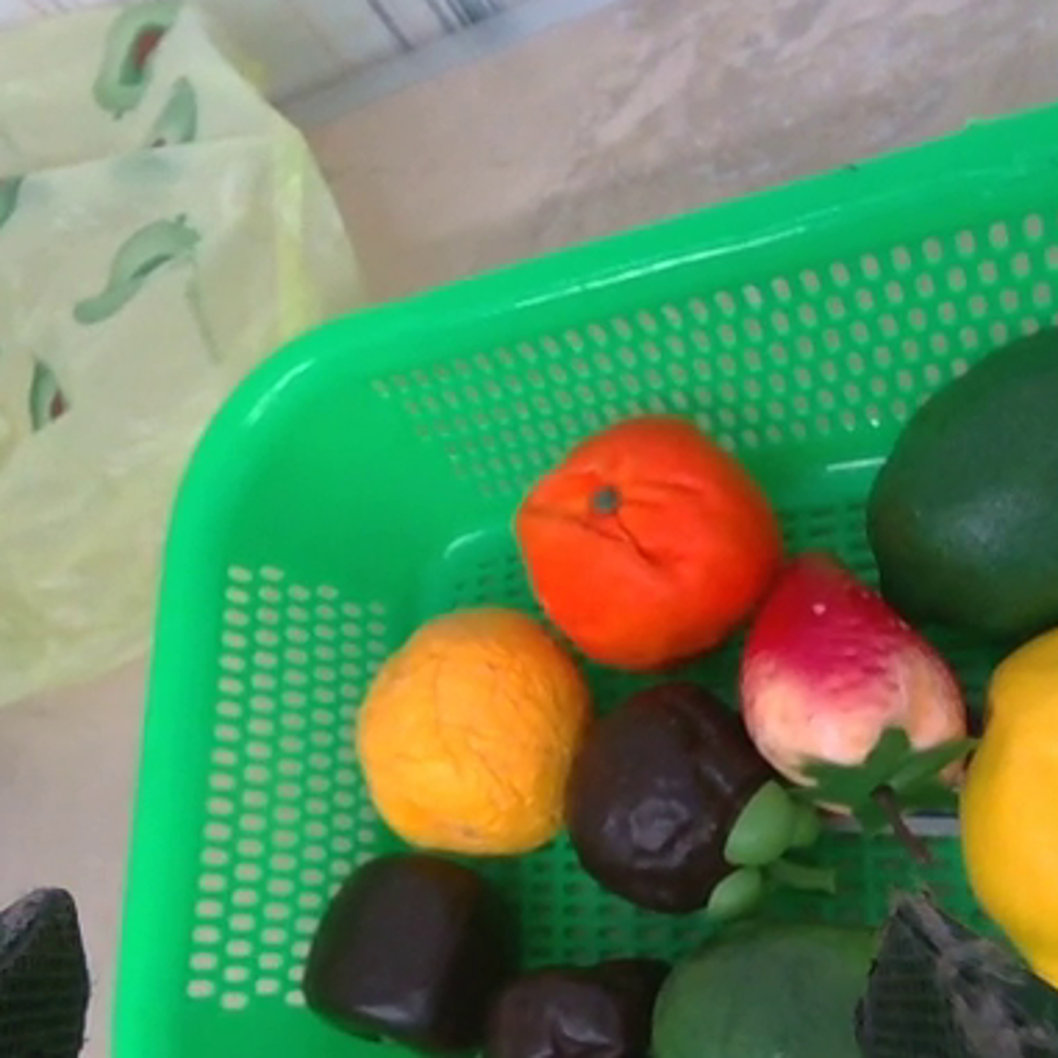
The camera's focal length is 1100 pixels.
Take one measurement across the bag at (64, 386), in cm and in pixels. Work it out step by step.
Physical span ≈ 29.9 cm
Endpoints: (32, 24), (91, 674)
Span in pixels = sqrt((91 - 32)^2 + (674 - 24)^2) = 653 px
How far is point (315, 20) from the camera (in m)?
0.514
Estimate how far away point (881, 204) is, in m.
0.253
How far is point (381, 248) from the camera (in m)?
0.471
